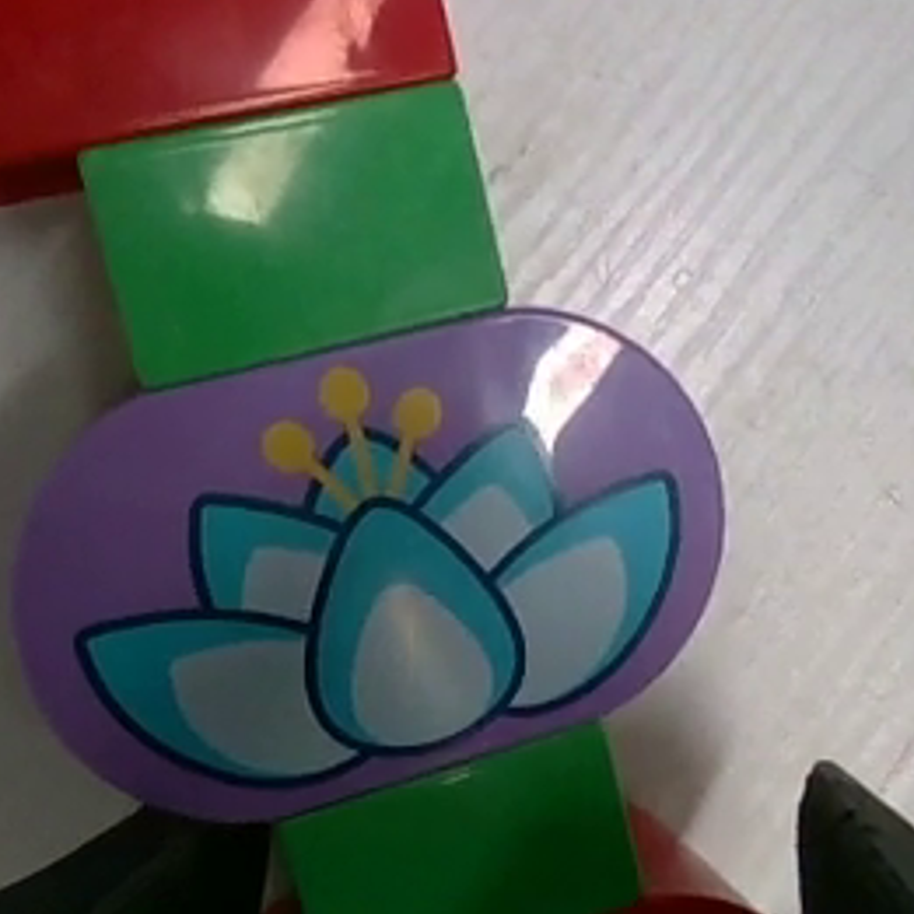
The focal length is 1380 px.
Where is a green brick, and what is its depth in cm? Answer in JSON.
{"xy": [274, 236], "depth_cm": 10.7}
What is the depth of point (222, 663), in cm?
10.9
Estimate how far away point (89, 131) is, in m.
0.103
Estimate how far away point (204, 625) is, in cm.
10.8
